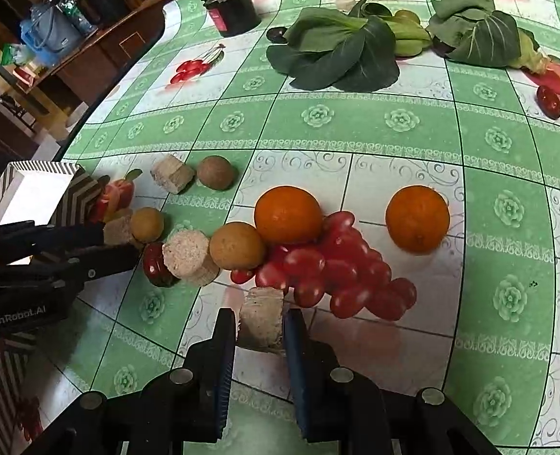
**Question:** Which sits in front relative to the camera, the spot at (x=82, y=252) or the spot at (x=47, y=122)?
**Answer:** spot at (x=82, y=252)

**Question:** Which sits in front relative to the camera, the spot at (x=485, y=385) or the spot at (x=140, y=78)?
**Answer:** spot at (x=485, y=385)

**Question:** Which sits in front relative to the camera, the spot at (x=14, y=348) or the spot at (x=385, y=309)?
**Answer:** spot at (x=385, y=309)

**Question:** How much distance separates the camera from the spot at (x=436, y=66) in centimetres?
**Answer:** 19.5

**Question:** Estimate the true distance between the spot at (x=14, y=348) and the spot at (x=140, y=78). Answer in centimetres.
**Answer:** 37.4

